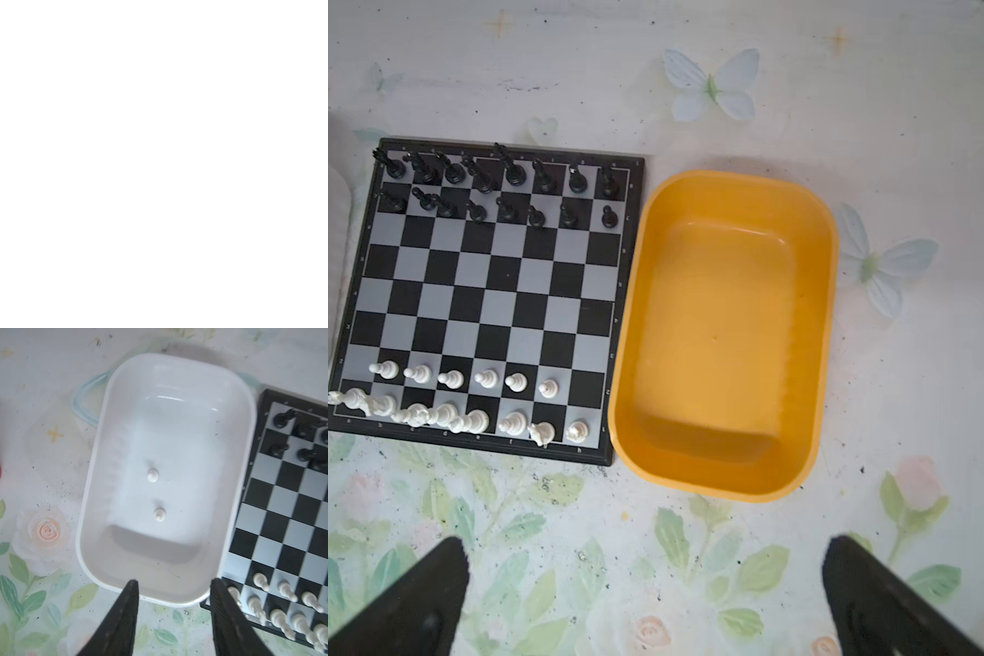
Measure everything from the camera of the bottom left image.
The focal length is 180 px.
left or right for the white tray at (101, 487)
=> left
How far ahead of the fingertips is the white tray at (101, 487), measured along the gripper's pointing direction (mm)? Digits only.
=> 143
